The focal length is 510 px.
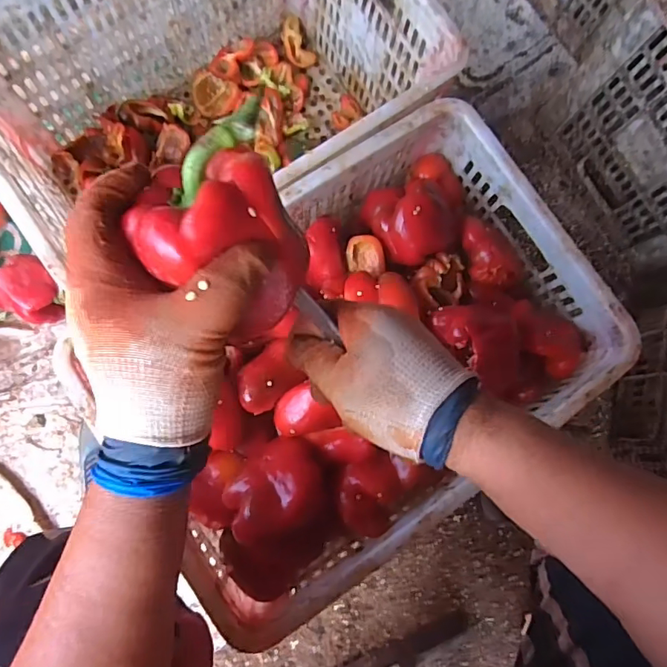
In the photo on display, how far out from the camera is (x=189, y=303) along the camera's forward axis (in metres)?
0.237

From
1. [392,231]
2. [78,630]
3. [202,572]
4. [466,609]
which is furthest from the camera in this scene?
[466,609]

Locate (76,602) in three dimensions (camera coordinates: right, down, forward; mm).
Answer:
(-122, 128, 240)

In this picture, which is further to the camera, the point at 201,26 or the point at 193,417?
the point at 201,26

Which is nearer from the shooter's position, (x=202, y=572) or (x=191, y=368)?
(x=191, y=368)

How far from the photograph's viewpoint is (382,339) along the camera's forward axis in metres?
0.284

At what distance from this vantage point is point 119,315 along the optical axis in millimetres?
240

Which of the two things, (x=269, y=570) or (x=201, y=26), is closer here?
(x=269, y=570)

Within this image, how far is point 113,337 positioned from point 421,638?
71.6 centimetres

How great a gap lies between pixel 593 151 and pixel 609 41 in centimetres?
16.5

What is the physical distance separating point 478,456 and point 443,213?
0.361 meters

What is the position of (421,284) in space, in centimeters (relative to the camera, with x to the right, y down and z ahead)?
(9.6, -5.3, 55.3)

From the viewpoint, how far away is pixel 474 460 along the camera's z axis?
10.76 inches

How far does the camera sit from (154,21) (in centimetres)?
69.0

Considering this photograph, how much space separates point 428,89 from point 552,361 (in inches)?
13.28

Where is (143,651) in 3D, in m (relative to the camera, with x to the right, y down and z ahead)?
(-0.094, 0.158, 0.252)

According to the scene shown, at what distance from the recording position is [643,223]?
783 mm

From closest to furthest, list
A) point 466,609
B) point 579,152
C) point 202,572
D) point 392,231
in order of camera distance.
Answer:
point 202,572 → point 392,231 → point 466,609 → point 579,152

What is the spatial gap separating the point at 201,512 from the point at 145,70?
25.33 inches

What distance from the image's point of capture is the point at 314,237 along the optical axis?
1.805 feet

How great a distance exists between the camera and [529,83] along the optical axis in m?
0.903

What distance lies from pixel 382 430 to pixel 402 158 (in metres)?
0.439

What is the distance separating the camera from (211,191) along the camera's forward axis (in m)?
0.239
